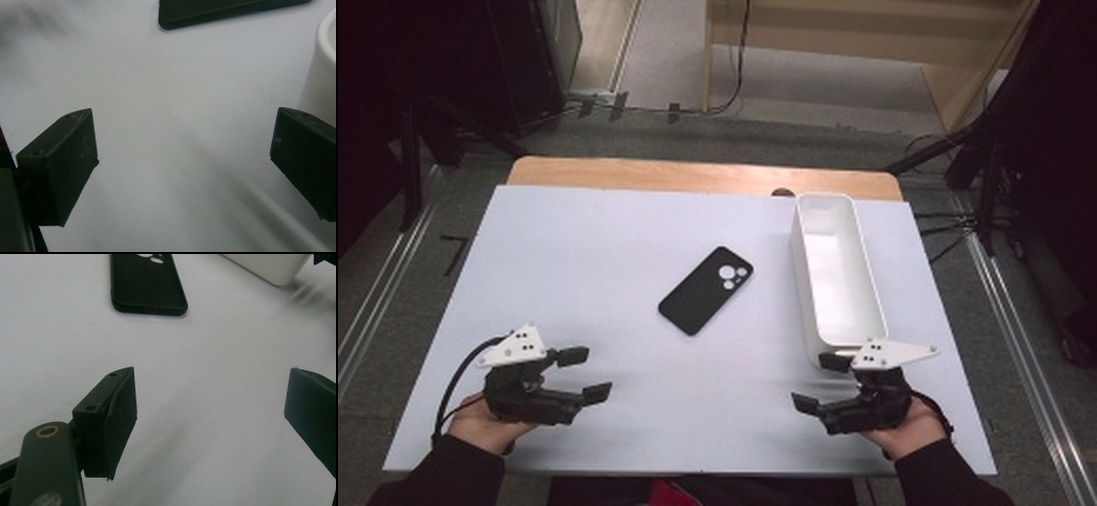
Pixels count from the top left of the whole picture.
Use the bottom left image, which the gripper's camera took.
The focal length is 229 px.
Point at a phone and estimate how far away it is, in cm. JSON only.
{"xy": [146, 283], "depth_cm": 25.9}
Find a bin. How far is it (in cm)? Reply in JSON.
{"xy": [270, 267], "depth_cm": 33.1}
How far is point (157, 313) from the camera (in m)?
0.236
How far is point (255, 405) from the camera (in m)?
0.200
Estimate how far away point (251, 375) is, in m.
0.221
